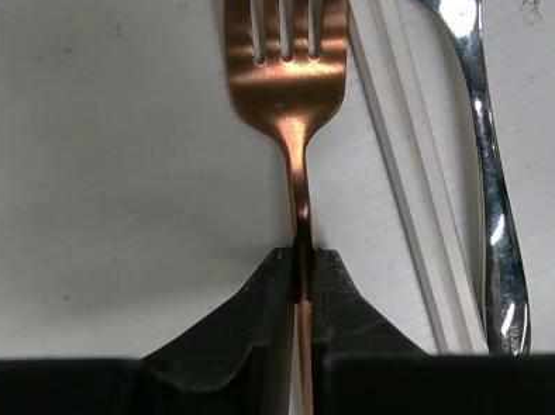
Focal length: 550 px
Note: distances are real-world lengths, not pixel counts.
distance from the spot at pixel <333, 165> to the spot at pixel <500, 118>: 0.045 m.
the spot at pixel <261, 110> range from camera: 0.123 m.
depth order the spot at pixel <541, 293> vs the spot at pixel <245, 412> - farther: The spot at pixel <541, 293>.
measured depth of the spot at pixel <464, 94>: 0.132 m.
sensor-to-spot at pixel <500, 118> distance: 0.137 m.
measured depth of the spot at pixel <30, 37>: 0.114 m.
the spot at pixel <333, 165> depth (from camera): 0.138 m.
